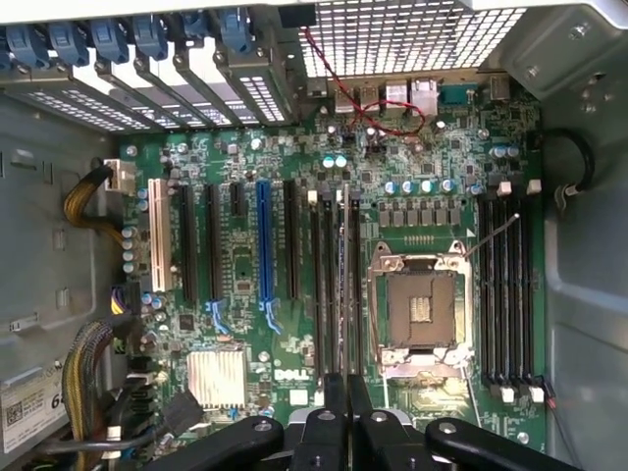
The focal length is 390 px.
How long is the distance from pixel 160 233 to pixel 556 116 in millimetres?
294

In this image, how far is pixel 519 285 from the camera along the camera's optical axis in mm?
284

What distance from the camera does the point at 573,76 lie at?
19.7 centimetres

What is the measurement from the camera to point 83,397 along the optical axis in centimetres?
23.0

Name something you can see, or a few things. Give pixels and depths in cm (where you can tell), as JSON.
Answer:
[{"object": "CPU socket", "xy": [417, 308], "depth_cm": 29.2}, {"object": "ram", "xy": [345, 286]}]

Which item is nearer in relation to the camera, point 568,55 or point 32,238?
point 568,55

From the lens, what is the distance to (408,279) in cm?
29.2

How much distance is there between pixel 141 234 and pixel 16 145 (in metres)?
0.106

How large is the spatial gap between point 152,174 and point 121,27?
13.8 cm

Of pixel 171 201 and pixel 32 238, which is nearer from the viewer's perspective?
pixel 32 238

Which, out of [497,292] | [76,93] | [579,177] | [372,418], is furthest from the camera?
[497,292]

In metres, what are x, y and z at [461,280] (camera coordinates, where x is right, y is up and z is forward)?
(0.112, -0.030, 0.290)

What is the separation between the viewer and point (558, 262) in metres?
0.272

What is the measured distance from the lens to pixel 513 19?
189 mm

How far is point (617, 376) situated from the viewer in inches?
8.35

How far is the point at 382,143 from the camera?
0.290 metres

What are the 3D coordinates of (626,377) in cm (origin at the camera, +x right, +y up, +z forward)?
(16.9, -7.4, 20.6)

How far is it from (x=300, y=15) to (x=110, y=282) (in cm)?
24.1
